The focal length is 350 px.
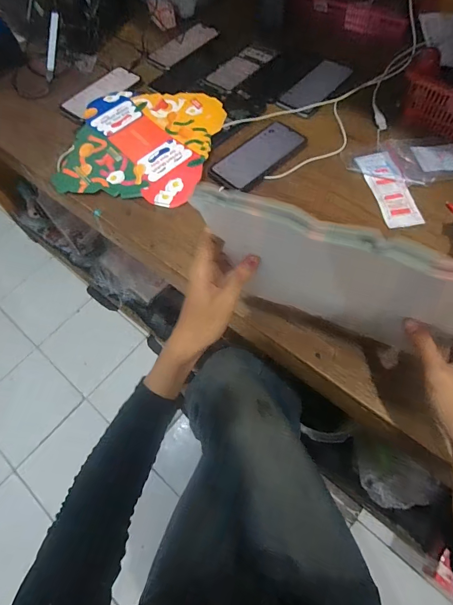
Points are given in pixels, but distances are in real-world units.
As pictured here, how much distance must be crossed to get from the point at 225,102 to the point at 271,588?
2.549ft

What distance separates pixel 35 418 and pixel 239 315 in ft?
3.497

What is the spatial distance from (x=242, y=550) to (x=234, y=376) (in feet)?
0.719

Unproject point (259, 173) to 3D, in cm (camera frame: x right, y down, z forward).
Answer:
(5.5, -21.7, 58.5)

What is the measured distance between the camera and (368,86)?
0.625 m

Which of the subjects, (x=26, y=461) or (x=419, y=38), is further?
(x=26, y=461)

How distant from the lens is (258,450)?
1.548 ft

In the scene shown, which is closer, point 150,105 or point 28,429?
point 150,105

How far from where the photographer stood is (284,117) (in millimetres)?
634

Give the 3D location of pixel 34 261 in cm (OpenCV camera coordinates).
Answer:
(-82.0, -17.4, 148.9)

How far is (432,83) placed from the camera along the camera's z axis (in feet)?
1.792

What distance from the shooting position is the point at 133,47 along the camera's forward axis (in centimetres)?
79.9

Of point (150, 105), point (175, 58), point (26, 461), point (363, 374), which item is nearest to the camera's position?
point (363, 374)

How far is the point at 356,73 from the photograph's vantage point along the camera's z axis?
766 mm

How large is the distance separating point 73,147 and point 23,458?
1.013 meters

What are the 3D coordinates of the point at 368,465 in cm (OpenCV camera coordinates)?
(33.0, 38.0, 81.0)

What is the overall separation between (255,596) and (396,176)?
0.621 m

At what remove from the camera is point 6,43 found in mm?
766

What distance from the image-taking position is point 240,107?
2.164ft

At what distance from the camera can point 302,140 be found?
612mm

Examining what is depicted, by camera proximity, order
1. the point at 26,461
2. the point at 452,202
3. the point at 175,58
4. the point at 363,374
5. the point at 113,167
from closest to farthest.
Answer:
the point at 363,374, the point at 452,202, the point at 113,167, the point at 175,58, the point at 26,461

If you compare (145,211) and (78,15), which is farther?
(78,15)

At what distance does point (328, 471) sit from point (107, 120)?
928 mm
